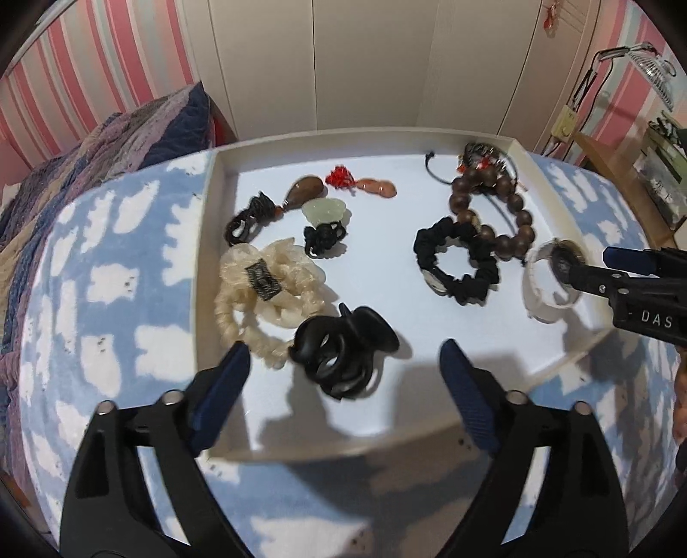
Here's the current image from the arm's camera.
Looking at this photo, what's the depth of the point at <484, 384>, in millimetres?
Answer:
74 millimetres
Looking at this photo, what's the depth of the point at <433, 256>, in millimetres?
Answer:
180 millimetres
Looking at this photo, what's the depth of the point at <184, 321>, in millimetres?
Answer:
166 millimetres
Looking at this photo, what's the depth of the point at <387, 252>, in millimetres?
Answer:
198 millimetres
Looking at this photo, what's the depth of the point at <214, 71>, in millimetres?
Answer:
624 millimetres
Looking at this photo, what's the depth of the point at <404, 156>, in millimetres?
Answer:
250 millimetres
